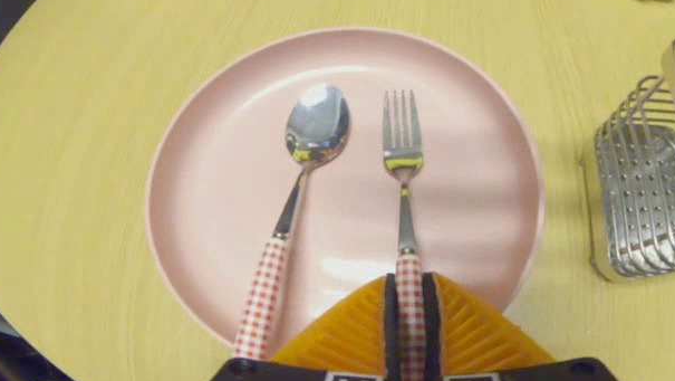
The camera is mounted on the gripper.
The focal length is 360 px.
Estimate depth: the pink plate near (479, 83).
16.7cm
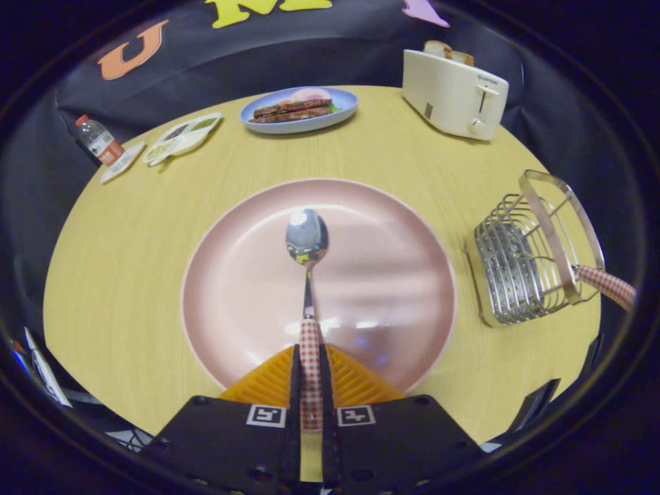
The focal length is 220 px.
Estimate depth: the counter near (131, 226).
20.7cm
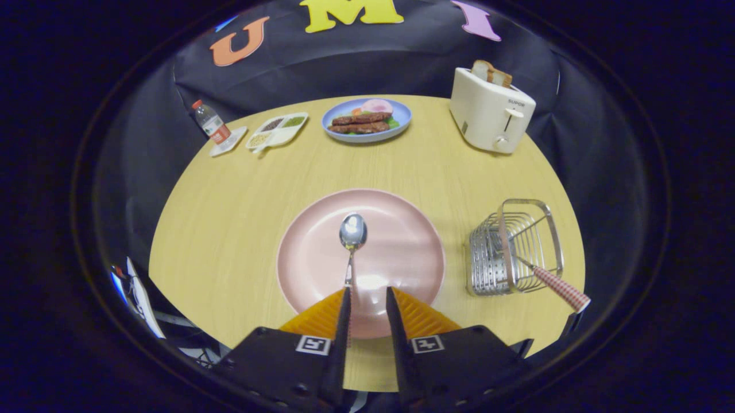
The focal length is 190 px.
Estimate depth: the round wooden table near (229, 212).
26.7cm
